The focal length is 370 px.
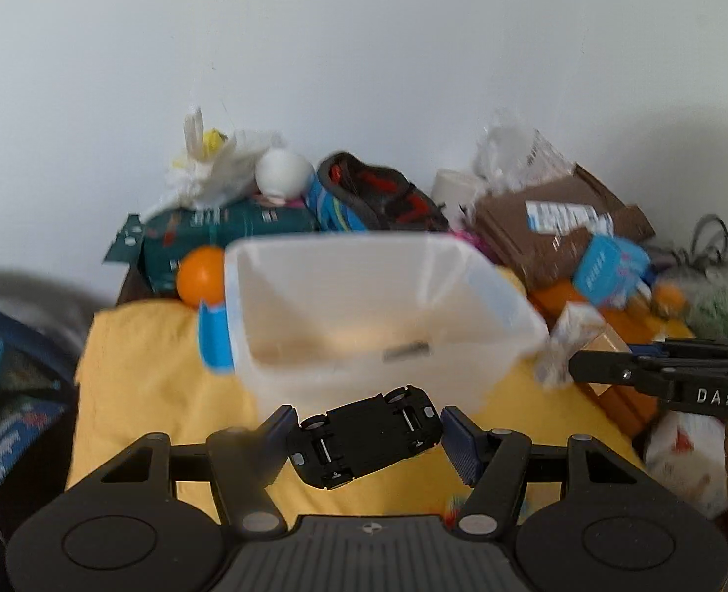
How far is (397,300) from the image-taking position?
447mm

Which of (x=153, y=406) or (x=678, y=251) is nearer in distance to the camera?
(x=153, y=406)

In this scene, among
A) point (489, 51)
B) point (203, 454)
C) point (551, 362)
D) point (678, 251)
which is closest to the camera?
point (203, 454)

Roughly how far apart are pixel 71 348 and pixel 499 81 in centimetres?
113.8

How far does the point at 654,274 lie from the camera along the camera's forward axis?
47.5 centimetres

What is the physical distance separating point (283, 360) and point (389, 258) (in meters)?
0.166

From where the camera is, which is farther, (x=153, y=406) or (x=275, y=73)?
(x=275, y=73)

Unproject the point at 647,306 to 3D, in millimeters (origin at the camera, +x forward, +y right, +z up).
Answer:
(447, 439, -5)

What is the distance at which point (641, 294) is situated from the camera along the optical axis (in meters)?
0.455

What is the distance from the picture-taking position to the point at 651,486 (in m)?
0.055

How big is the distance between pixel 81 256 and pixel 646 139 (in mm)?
1319

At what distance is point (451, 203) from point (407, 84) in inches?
9.79

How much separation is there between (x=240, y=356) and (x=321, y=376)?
0.054 m

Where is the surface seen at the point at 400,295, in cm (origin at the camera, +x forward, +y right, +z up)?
(44.4, 4.4, 0.0)

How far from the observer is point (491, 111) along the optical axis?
26.48 inches

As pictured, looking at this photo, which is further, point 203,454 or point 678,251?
point 678,251

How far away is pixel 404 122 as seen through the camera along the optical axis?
2.131 ft

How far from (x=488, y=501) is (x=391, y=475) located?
0.903ft

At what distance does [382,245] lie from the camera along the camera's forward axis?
396 millimetres

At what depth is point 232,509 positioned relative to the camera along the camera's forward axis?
0.060 meters

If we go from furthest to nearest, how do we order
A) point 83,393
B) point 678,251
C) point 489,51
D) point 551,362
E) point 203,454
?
point 489,51 > point 678,251 > point 551,362 > point 83,393 > point 203,454

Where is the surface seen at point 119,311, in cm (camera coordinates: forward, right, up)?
(38.8, -30.7, -1.3)

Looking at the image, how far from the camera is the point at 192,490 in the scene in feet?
0.836
